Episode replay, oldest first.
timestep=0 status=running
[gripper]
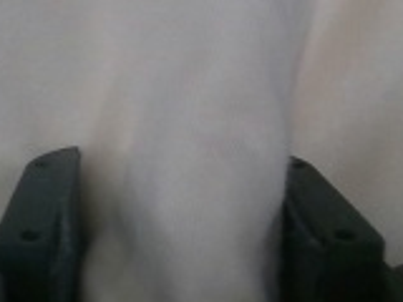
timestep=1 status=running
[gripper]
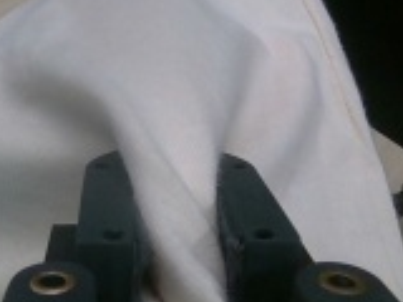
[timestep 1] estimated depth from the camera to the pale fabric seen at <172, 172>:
0.097 metres
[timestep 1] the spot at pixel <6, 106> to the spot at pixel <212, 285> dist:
0.091 metres
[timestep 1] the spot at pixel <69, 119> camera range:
0.132 metres
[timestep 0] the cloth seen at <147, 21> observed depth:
0.110 metres
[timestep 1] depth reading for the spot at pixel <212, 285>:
0.085 metres
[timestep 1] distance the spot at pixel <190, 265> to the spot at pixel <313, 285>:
0.020 metres
